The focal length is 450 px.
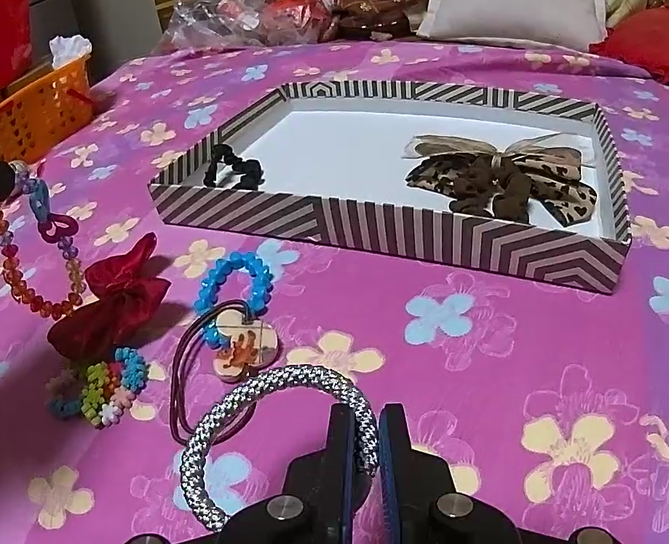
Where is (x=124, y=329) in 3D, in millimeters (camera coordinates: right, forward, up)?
(-120, 234, -31)

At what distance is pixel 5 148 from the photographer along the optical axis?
1.745 feet

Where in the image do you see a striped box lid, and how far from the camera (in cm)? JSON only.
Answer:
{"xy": [387, 232], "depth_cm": 25.9}

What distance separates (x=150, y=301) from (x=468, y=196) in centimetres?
20.7

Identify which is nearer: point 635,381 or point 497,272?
point 635,381

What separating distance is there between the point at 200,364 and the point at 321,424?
0.08 meters

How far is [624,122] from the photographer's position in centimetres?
40.3

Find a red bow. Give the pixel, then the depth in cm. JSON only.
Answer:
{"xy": [111, 307], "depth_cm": 24.0}

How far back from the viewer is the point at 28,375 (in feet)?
0.78

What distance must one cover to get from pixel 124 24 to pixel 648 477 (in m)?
1.98

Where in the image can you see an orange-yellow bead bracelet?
(35, 261)

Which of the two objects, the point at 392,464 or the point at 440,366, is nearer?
the point at 392,464

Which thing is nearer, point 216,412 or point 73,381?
point 216,412

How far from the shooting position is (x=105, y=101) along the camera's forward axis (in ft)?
2.37

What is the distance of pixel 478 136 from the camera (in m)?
0.38

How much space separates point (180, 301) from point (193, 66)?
0.75 metres

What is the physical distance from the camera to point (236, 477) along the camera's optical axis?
0.574 feet

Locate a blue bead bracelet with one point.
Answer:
(236, 282)

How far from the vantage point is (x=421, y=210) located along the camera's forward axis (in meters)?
0.24

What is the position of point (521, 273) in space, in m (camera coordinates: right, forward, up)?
(0.105, 0.238, 0.000)

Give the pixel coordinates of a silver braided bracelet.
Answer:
(236,422)

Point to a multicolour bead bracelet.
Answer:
(101,384)

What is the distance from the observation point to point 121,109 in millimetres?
676
